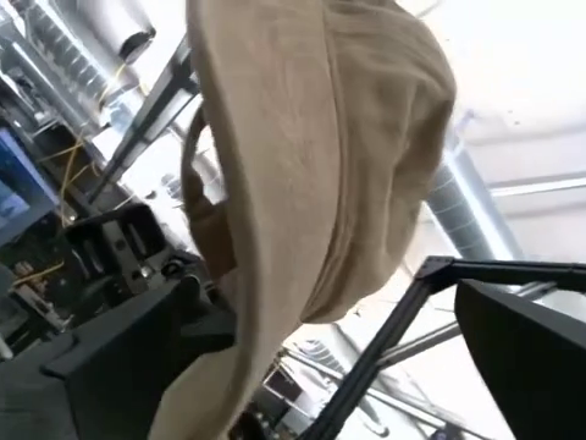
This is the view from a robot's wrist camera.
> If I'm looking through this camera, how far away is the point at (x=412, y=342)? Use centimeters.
68
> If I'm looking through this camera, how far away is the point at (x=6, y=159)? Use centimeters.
88
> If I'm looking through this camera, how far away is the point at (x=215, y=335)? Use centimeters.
18
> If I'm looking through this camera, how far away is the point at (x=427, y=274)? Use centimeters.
76
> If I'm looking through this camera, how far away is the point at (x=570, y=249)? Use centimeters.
222
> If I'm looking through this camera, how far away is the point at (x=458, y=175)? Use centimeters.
190
